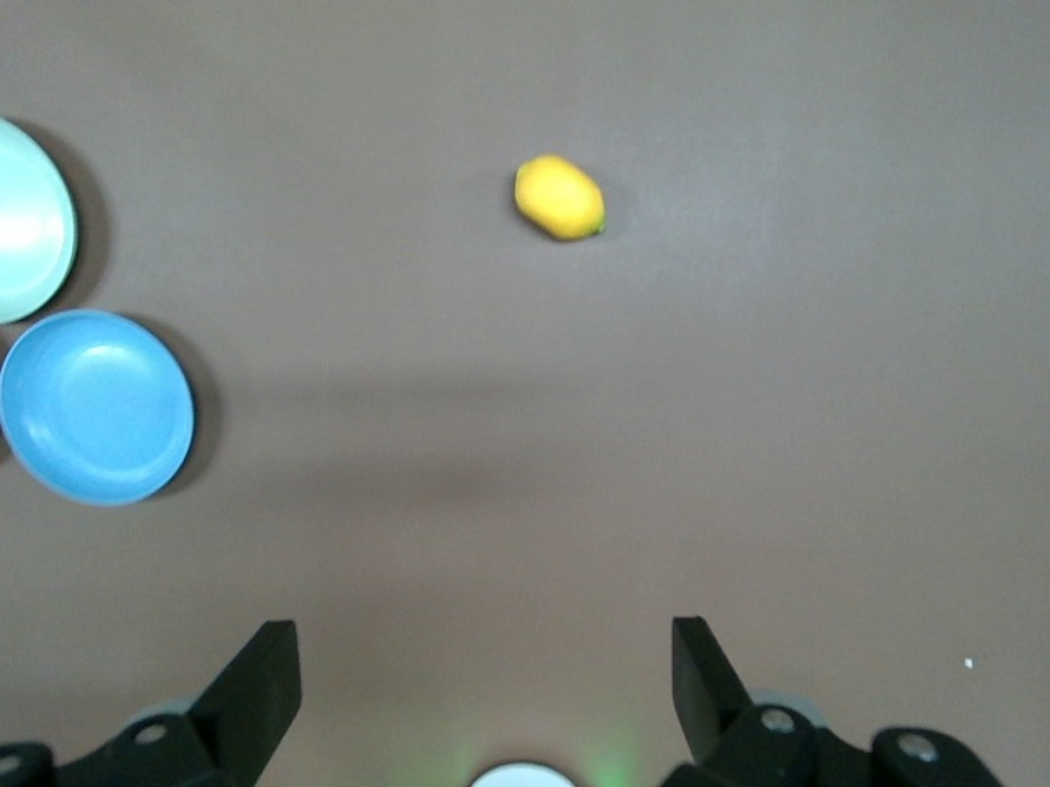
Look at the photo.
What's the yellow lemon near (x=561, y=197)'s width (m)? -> Approx. 0.063 m.
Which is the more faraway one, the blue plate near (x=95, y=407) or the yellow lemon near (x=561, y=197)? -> The blue plate.
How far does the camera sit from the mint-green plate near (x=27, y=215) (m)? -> Approx. 0.621 m.
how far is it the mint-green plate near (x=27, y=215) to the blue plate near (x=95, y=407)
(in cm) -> Approx. 19.8 cm.
